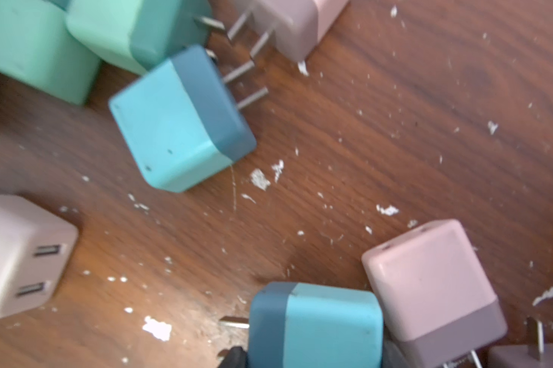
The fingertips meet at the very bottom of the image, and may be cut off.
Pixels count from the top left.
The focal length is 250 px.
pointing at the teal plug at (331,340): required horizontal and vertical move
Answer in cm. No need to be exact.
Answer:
1 cm to the right, 1 cm up
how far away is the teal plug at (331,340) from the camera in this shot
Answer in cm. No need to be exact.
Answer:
9 cm
